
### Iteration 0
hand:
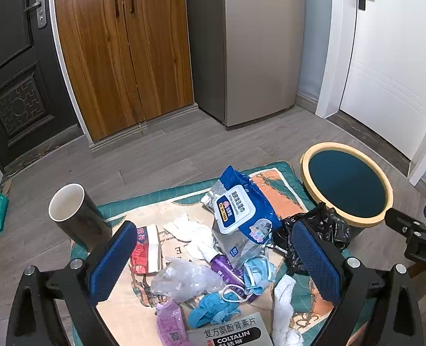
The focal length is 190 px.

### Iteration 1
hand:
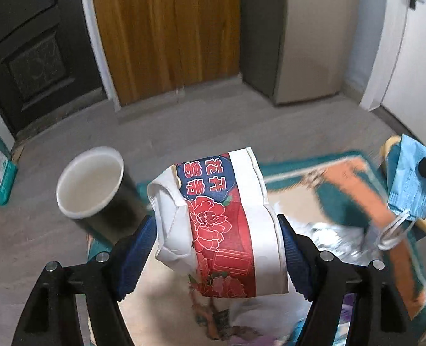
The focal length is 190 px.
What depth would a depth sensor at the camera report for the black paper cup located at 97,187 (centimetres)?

16.5 centimeters

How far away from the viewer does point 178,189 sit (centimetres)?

11.8 centimeters

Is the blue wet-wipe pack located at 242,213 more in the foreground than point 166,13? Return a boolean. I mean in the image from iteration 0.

True

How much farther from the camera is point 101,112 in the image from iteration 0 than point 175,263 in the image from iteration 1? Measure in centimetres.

68.1 centimeters

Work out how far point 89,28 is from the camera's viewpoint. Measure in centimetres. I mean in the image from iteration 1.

62.2 centimeters

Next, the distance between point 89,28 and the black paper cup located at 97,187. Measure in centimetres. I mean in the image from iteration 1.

102.1 centimeters

